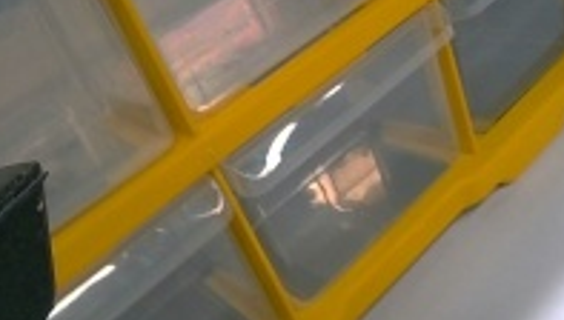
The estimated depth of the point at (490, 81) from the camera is 30.7 centimetres.
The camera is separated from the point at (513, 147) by 30.3 centimetres.
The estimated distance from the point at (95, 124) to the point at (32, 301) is 10.5 centimetres.
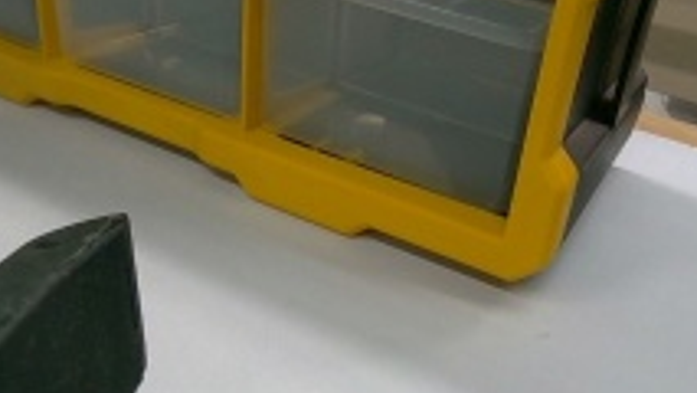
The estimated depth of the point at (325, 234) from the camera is 28.2 centimetres.
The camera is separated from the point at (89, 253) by 8.5 centimetres.
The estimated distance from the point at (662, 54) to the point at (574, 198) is 121.5 centimetres.
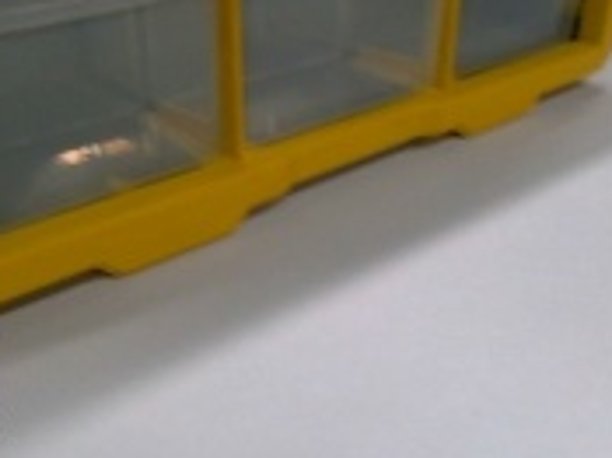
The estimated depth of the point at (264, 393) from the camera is 22.0 centimetres.
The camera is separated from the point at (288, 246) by 28.9 centimetres.
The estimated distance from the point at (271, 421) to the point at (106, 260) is 8.6 centimetres.
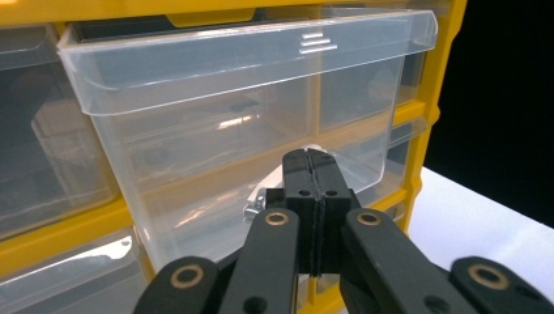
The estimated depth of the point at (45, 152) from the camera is 11.9 centimetres.
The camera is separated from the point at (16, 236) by 12.6 centimetres.
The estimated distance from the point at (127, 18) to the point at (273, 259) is 10.9 centimetres.
